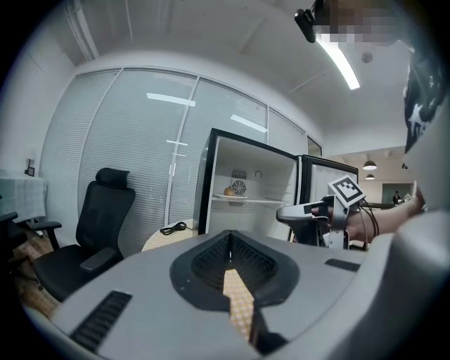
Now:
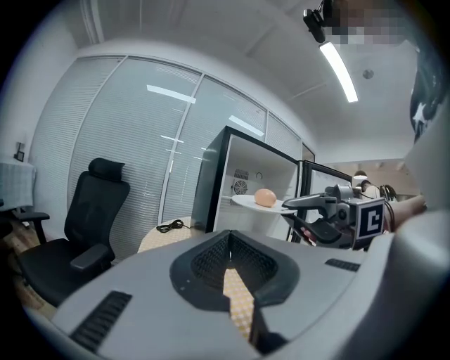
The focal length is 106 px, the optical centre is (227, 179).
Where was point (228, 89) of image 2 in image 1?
[224, 89]
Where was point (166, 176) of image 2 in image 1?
[169, 180]
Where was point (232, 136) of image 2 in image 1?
[219, 137]
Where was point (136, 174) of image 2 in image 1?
[141, 180]
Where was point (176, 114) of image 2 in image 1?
[176, 118]
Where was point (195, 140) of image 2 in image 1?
[197, 141]
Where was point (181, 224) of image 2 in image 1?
[183, 226]
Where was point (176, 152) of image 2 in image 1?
[179, 155]
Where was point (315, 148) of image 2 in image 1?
[321, 140]
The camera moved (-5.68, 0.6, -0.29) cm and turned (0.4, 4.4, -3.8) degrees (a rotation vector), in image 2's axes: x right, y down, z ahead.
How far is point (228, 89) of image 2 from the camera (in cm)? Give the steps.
In image 1: (224, 89)
Lens distortion: too large to triangulate
Depth by eye ≈ 120.5 cm
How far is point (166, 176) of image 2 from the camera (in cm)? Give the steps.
In image 1: (169, 180)
Lens distortion: too large to triangulate
Depth by eye ≈ 90.6 cm
